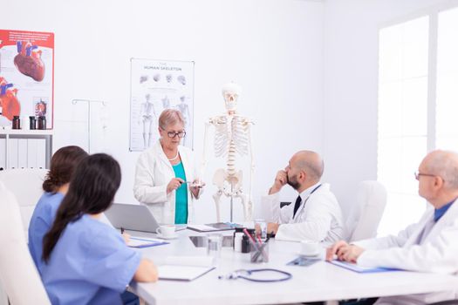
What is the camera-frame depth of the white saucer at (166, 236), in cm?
286.5
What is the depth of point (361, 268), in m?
2.154
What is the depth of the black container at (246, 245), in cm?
248.2
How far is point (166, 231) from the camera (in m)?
2.855
